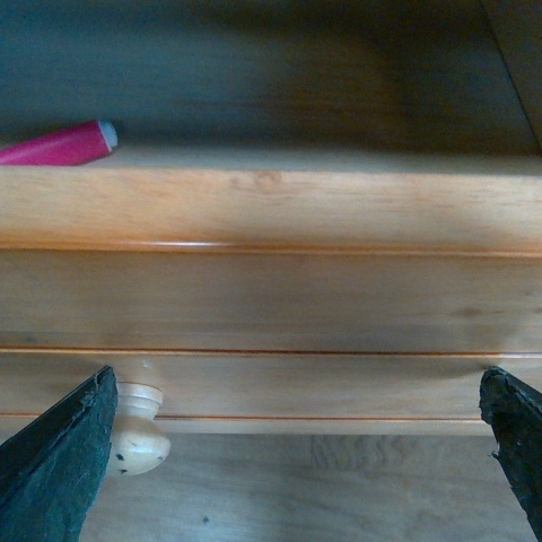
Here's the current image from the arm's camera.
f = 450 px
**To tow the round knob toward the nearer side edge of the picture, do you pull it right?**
No

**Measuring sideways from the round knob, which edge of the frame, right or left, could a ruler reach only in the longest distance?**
Right

